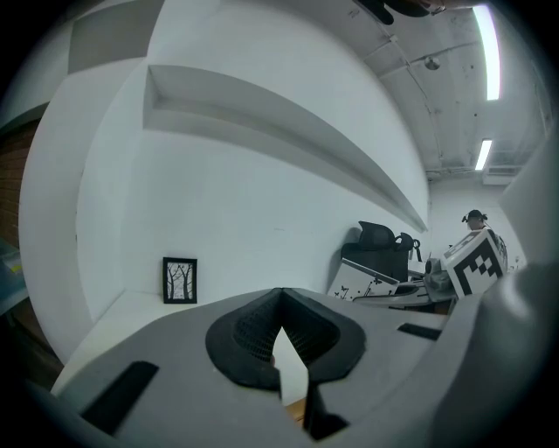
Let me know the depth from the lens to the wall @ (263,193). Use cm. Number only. 49.4
